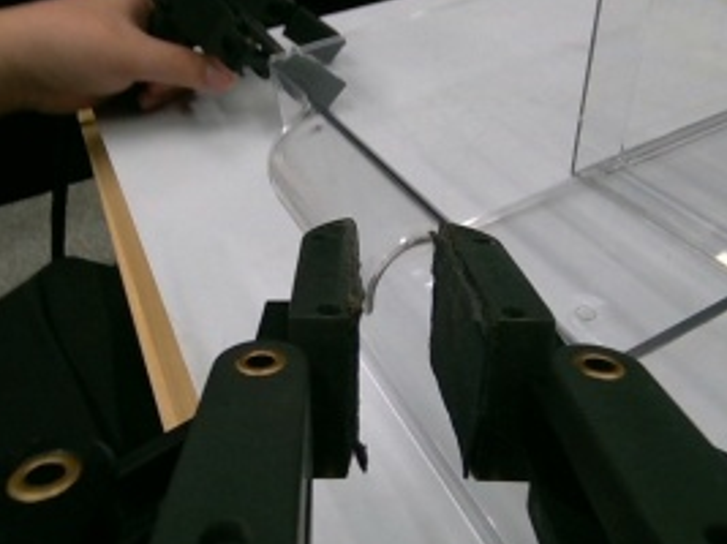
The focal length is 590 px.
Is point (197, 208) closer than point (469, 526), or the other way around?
point (469, 526)

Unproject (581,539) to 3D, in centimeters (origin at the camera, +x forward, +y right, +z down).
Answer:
(6.6, 2.4, 2.9)

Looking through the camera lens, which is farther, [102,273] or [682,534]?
[102,273]

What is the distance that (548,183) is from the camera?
29.6cm

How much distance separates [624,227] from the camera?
270 millimetres

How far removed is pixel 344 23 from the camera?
50.0 cm

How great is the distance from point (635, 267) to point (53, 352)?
0.906 ft

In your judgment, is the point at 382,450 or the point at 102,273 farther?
the point at 102,273

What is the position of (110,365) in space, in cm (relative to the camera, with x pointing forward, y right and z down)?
(28.9, -12.5, 4.6)

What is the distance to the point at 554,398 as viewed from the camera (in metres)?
0.07

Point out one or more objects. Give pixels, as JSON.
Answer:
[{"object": "box", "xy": [725, 172]}]

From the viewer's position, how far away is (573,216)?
27.7cm

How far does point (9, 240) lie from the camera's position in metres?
1.33

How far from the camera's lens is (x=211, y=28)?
12.67 inches

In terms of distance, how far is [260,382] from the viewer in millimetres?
68

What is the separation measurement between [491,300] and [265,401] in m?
0.03

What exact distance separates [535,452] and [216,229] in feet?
0.78

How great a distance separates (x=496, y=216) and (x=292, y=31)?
8.64 inches
